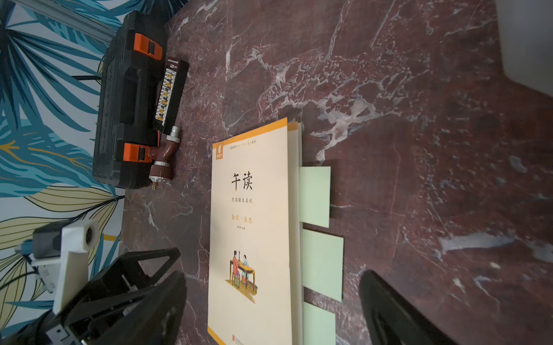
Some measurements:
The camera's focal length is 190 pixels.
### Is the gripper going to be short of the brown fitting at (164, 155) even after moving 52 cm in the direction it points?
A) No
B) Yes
A) No

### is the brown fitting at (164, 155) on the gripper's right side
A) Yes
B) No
B) No

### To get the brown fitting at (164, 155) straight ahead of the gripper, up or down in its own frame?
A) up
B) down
B) down

